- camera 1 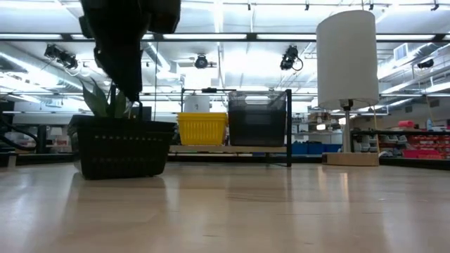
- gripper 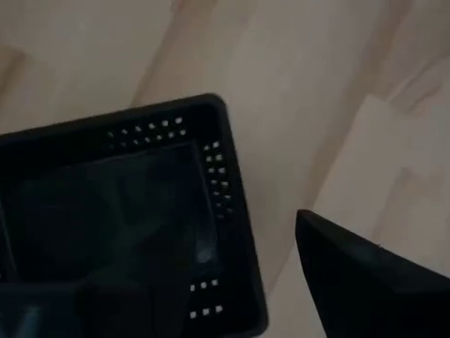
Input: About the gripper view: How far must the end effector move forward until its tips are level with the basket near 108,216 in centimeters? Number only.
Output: 7.2
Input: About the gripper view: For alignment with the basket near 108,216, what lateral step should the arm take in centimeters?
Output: left by 8.2
